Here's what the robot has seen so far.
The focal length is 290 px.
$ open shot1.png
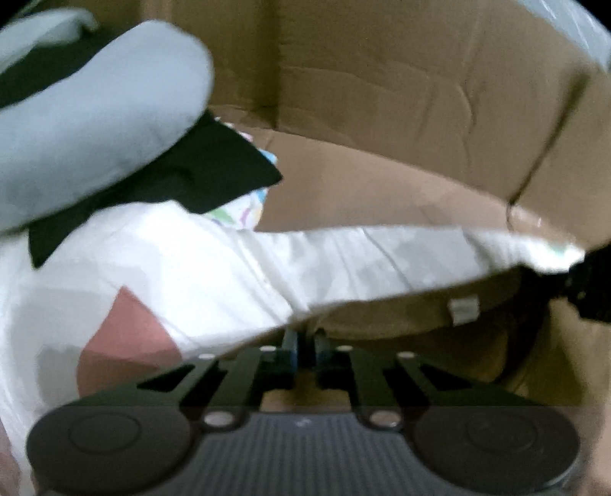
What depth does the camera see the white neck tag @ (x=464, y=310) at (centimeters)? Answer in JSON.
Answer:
{"result_cm": 18}
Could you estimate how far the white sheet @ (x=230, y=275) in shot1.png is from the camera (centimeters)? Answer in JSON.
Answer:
{"result_cm": 16}
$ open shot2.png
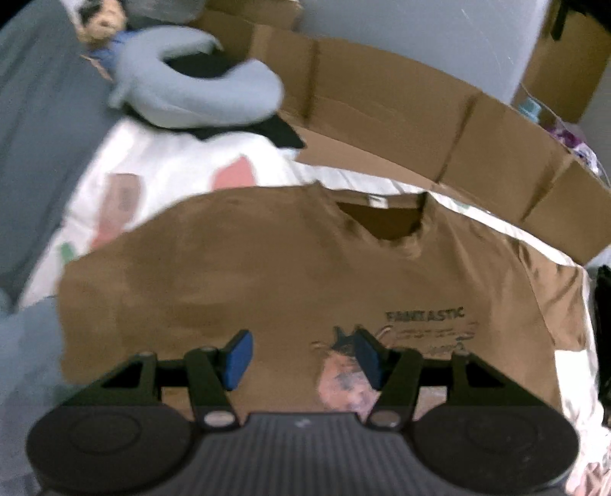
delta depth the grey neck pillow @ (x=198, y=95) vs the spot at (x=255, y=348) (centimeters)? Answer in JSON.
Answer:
{"result_cm": 5}
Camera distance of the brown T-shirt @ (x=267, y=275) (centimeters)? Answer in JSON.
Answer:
{"result_cm": 32}
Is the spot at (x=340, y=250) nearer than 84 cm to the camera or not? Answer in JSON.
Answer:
{"result": true}
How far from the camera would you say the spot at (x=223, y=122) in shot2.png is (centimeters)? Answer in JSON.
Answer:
{"result_cm": 37}
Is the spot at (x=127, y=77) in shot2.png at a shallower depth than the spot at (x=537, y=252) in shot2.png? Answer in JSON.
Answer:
{"result": true}
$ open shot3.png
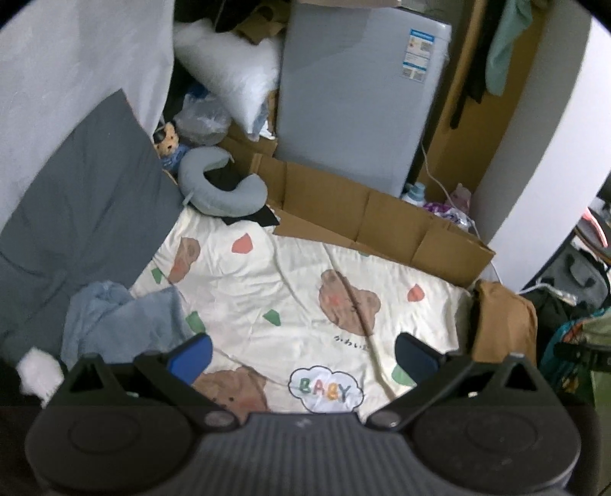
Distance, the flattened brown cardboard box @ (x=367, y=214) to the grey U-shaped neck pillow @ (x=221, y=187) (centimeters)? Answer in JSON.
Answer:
{"result_cm": 46}
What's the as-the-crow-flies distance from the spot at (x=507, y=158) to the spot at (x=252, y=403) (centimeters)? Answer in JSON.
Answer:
{"result_cm": 102}
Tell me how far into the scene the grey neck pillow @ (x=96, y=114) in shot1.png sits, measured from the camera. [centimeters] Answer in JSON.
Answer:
{"result_cm": 11}
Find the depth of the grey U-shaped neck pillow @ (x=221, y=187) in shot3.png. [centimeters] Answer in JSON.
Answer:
{"result_cm": 80}
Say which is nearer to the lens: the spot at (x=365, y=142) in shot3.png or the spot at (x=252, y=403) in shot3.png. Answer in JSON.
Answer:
{"result": "spot at (x=252, y=403) in shot3.png"}
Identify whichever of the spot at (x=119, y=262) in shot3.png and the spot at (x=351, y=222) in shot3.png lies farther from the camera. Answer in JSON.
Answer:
{"result": "spot at (x=351, y=222) in shot3.png"}
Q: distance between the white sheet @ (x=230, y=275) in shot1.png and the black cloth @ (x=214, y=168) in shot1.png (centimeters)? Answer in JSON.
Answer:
{"result_cm": 9}
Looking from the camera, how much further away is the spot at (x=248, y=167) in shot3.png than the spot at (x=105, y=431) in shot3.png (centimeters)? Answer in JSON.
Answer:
{"result_cm": 84}
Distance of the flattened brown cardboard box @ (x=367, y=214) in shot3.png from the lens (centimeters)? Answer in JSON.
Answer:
{"result_cm": 86}
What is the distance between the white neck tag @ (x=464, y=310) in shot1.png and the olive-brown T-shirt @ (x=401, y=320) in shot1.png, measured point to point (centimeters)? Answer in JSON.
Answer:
{"result_cm": 5}
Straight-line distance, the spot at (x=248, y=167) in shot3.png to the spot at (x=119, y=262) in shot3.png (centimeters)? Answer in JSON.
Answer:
{"result_cm": 51}
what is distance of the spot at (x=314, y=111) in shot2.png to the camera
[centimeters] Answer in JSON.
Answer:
{"result_cm": 52}
